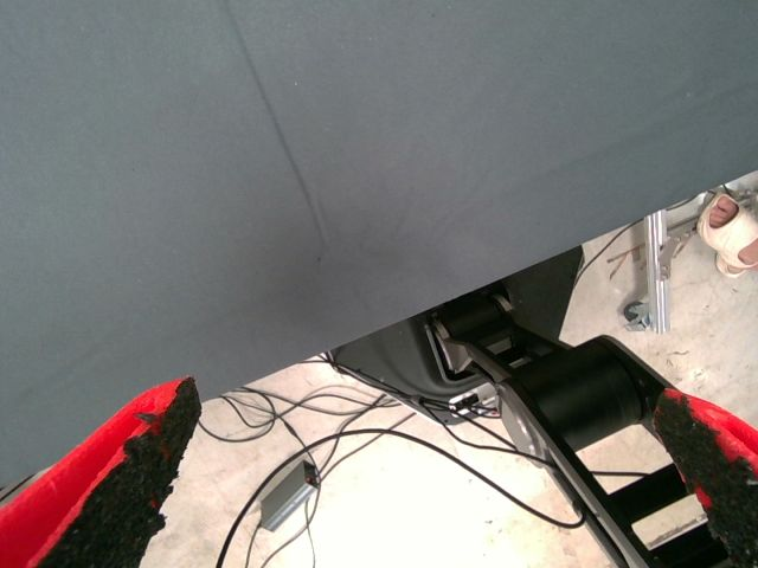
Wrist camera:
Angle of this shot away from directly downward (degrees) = 25
